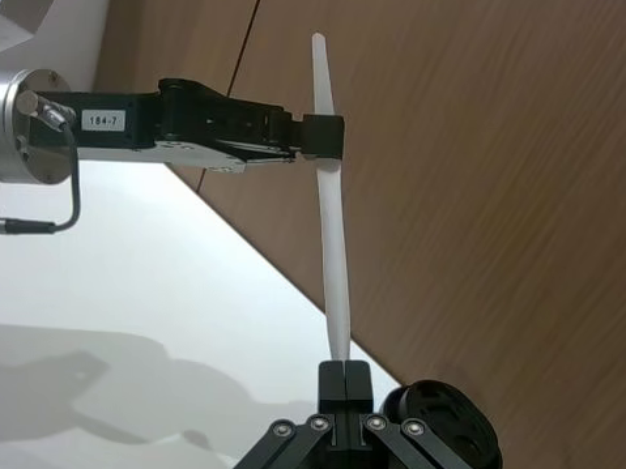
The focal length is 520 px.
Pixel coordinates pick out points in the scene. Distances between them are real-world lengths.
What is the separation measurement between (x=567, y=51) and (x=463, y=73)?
90 mm

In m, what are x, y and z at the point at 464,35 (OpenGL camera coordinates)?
(0.138, 0.181, -0.475)

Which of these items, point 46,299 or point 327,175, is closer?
point 327,175

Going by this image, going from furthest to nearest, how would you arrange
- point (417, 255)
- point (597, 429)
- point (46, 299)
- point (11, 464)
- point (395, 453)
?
point (417, 255) > point (46, 299) > point (597, 429) > point (11, 464) > point (395, 453)

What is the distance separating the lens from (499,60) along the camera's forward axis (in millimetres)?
456

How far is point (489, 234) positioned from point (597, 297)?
0.342 feet

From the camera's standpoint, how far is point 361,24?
0.550 m

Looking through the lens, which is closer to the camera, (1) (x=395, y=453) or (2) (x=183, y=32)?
(1) (x=395, y=453)

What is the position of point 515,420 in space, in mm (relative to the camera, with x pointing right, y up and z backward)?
(188, -172, -467)

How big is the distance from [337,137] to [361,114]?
338 millimetres

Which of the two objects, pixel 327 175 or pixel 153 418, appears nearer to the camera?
pixel 327 175

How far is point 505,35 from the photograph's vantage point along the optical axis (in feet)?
1.478

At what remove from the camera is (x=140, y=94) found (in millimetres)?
230

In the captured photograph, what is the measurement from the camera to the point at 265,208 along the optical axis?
66.9 cm

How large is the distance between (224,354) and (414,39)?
357 mm

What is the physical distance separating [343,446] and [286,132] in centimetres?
13.7

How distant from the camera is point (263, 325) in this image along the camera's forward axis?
21.51 inches

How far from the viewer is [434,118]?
0.501m

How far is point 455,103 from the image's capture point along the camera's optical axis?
1.596ft

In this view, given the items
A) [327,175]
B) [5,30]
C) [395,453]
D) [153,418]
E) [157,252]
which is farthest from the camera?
[157,252]

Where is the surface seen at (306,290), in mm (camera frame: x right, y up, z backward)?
(-8, -70, -632)

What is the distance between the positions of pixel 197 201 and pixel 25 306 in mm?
317

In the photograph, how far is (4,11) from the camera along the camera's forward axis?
0.827ft
